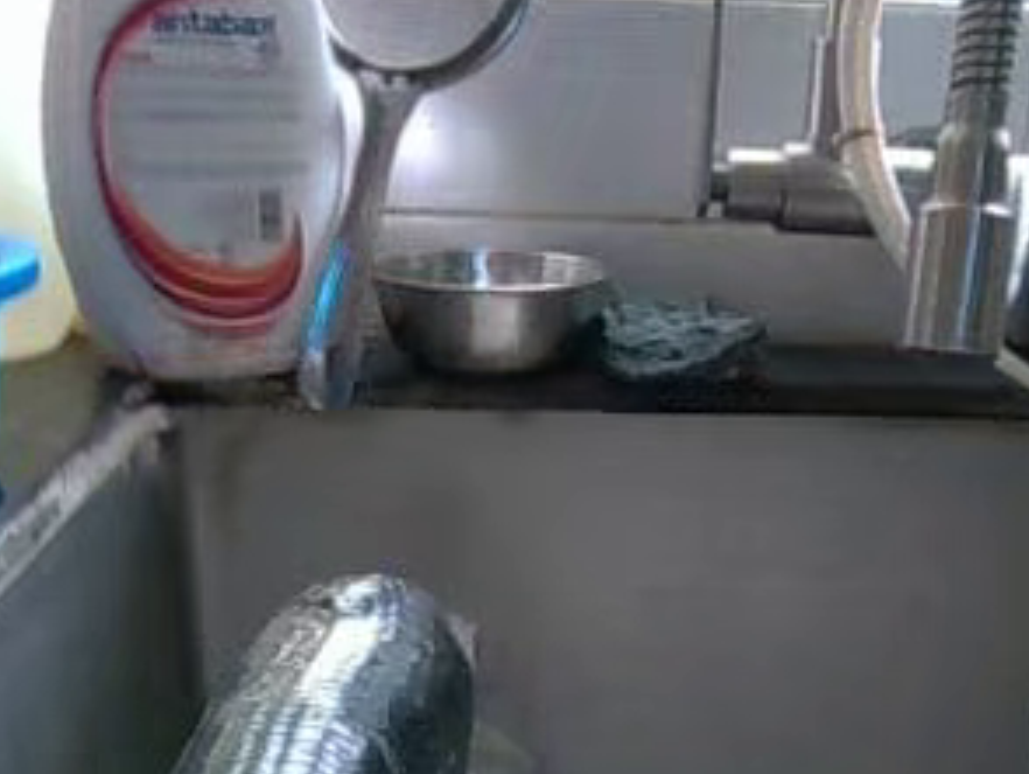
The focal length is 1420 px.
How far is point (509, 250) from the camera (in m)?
0.52
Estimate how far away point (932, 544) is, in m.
0.52
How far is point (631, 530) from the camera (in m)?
0.51
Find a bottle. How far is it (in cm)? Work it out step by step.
Location: (204, 120)
Edge pixels: (47, 63), (334, 63)
Size in pixels = 334 - 47 = 287 px
True size ≈ 8.7 cm
Distance = focal length × true size / size in pixels = 1420 × 8.7 / 287 = 43.0 cm
